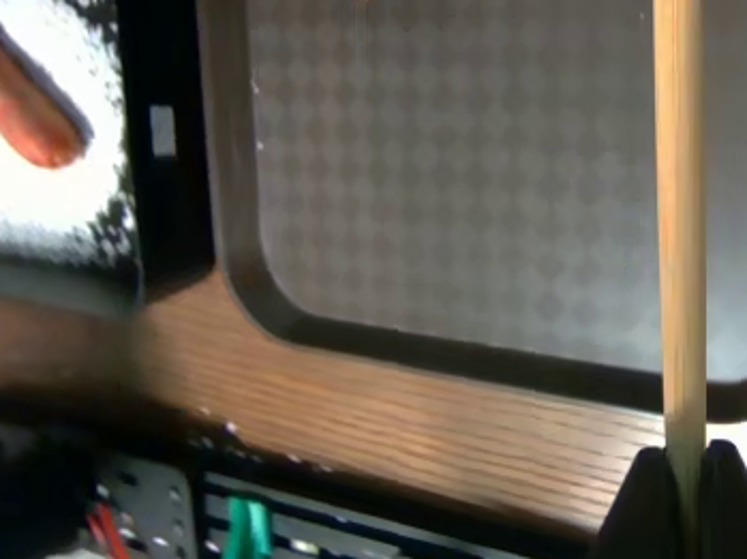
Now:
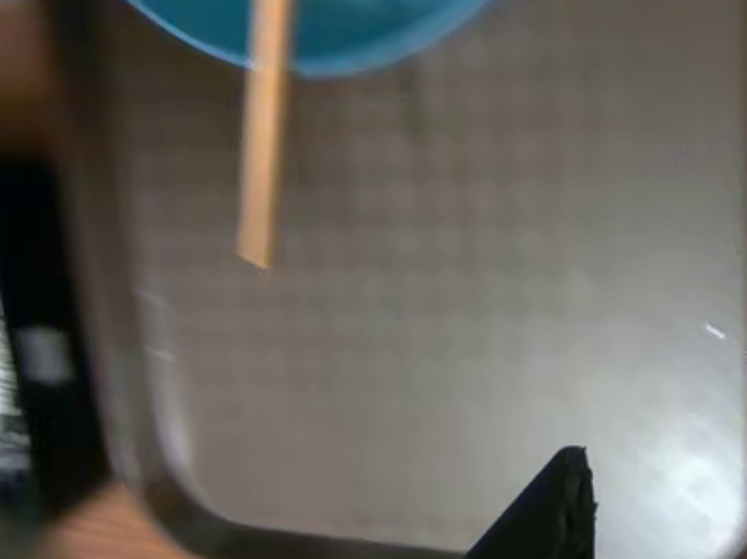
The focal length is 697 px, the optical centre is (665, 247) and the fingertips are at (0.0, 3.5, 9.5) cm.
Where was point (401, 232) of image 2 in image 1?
[493, 30]
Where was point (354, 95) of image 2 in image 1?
out of view
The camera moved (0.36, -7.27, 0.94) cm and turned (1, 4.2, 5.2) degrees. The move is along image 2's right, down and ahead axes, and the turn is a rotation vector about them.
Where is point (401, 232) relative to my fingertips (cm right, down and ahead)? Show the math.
In image 1: (493, 30)
Lens distortion: small
With the camera's turn undone = (493, 30) rotated by (-1, -4.2, -5.2) degrees = (420, 58)
Parallax in y = 58 - 232 = -174 px
Pixels from centre = 58 - 247 = -189 px
Depth = (focal length * move down - pixels from centre * move ahead) / parallax = (697 * (-7.27) - (-189) * 0.94) / (-174) = (-5067.19 - (-177.66)) / (-174) = -4889.53 / (-174) = 28.1 cm
Right of the camera = (x - centre x) * depth / focal length = (401 - 665) * 28.1 / 697 = -10.6 cm
Down from the camera = (y - centre y) * depth / focal length = (232 - 247) * 28.1 / 697 = -0.6 cm
Offset = (right, down, depth) - fingertips = (-10.6, -0.6, 28.1) - (0.0, 3.5, 9.5) = (-10.6, -4.1, 18.6) cm
Is that point where the fingertips would close? no
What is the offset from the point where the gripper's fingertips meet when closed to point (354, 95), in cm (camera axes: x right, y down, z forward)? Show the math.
In image 1: out of view, so can't triangulate
Estimated depth ~ 27.1 cm
Right of the camera = (x - centre x) * depth / focal length = (354 - 665) * 27.1 / 697 = -12.1 cm
Down from the camera = (y - centre y) * depth / focal length = (95 - 247) * 27.1 / 697 = -5.9 cm
Offset = (right, down, depth) - fingertips = (-12.1, -5.9, 27.1) - (0.0, 3.5, 9.5) = (-12.1, -9.4, 17.6) cm
Is that point where the fingertips would close? no
